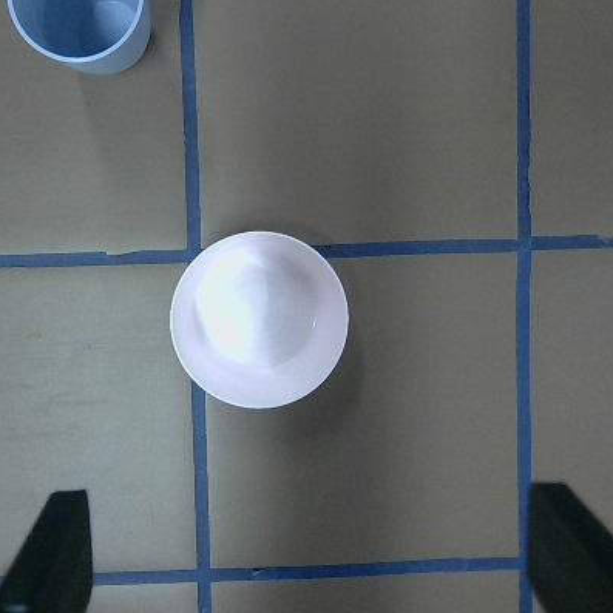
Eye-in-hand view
I need to know whether the pink bowl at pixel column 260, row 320 is less than 20 cm from the hand's fingertips. (Y/N)
=> N.
